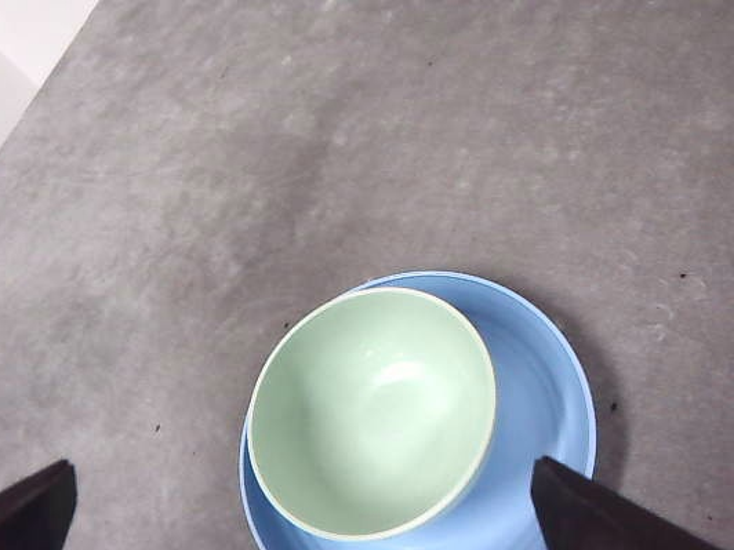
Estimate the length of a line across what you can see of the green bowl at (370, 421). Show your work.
True size ≈ 12.9 cm
Edge pixels: (371, 290), (371, 538)
Size in pixels = 538 − 290 = 248 px
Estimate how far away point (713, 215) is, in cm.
33.5
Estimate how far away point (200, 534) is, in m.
0.40
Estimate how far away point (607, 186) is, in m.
0.37
